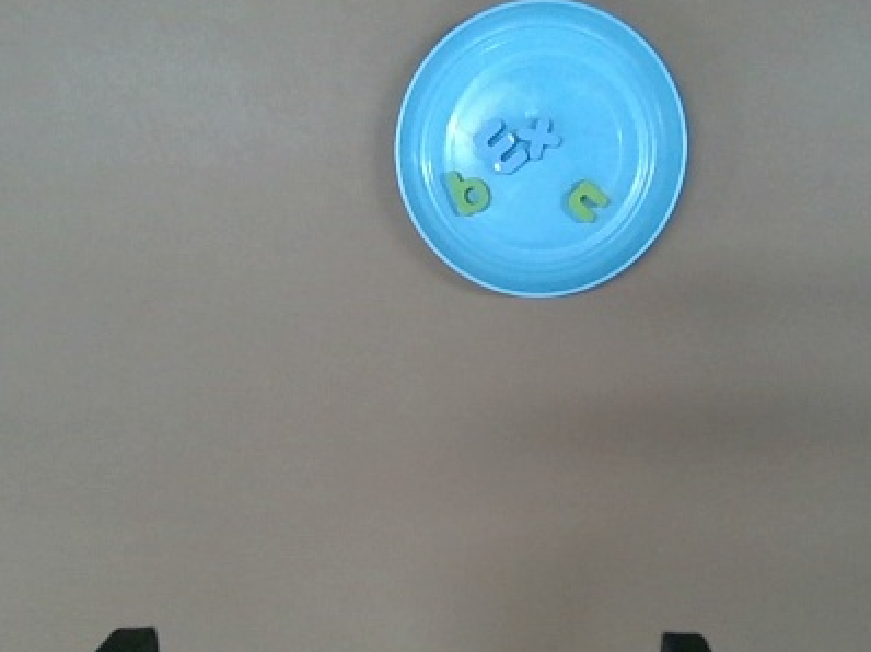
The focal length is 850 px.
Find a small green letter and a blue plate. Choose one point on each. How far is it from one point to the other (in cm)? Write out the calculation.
Small green letter: pixel (471, 198), depth ≈ 60.5 cm
Blue plate: pixel (539, 123), depth ≈ 59.6 cm
Offset across the image ≈ 6.9 cm
Depth offset = 60.5 − 59.6 = 0.9 cm
Total distance = √(offset across the image² + depth offset²) = √(6.9² + 0.9²) = 7.0 cm
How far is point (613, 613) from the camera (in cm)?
68.0
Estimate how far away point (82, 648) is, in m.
0.692
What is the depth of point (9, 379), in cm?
64.3
